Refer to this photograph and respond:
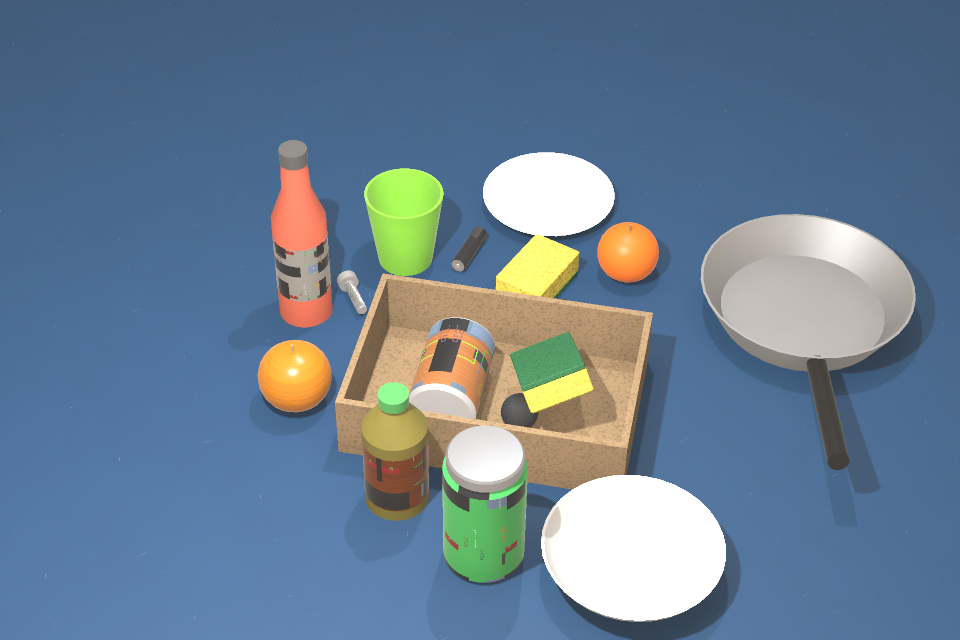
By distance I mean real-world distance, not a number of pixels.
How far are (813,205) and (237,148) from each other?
72.4 cm

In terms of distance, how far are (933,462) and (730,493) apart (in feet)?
0.728

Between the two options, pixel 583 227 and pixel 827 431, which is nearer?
pixel 827 431

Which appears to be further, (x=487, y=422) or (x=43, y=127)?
(x=43, y=127)

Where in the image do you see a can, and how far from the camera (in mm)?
(453,368), 1748 mm

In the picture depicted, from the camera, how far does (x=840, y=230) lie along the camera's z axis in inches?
77.62

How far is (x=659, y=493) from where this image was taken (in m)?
1.692

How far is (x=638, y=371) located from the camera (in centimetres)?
175.0

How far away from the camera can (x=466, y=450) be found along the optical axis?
1.568m

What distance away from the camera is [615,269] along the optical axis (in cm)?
192.5

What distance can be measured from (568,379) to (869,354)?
0.365 metres

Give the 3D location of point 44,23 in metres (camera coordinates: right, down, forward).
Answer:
(-0.603, -0.411, 2.332)

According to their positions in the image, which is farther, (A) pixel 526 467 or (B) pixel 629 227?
(B) pixel 629 227

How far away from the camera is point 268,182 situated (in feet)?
6.844

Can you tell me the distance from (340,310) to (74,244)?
0.341 metres

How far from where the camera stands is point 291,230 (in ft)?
5.915

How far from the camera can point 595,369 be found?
185.2cm

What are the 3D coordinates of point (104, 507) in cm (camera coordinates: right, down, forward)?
(-38.1, 19.0, 170.8)
